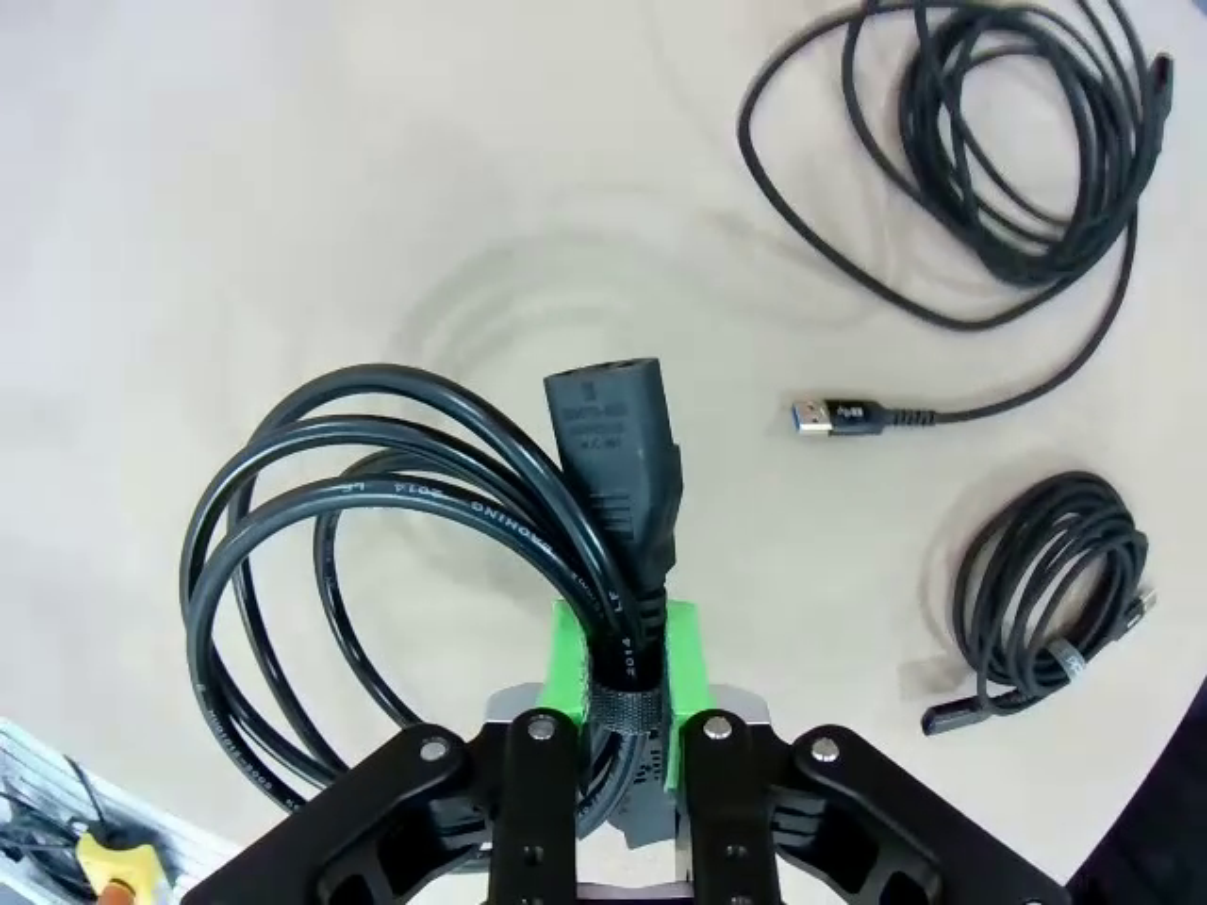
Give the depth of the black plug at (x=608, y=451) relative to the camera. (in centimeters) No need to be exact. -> roughly 13cm
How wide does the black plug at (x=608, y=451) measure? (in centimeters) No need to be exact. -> roughly 2cm
